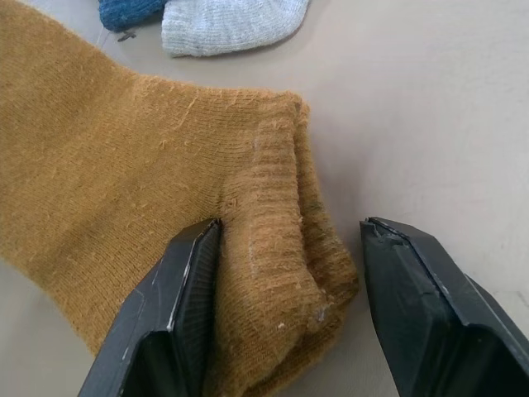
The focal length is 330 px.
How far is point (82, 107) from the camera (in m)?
0.12
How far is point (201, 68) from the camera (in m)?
0.13
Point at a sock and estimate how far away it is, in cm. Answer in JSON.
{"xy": [199, 28], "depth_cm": 12.6}
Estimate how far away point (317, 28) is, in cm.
12.8
